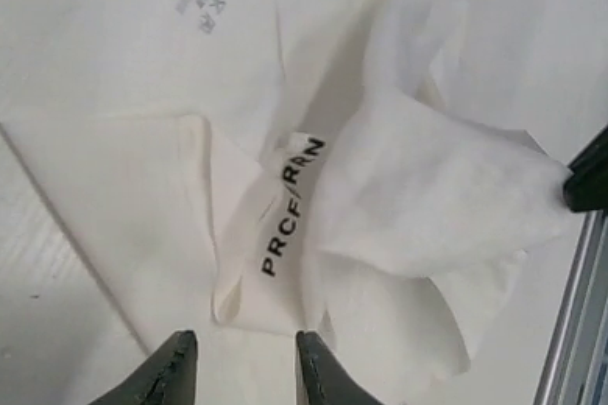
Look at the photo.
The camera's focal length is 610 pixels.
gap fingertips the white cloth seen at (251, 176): 83 millimetres.
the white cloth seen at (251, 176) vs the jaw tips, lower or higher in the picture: Higher.
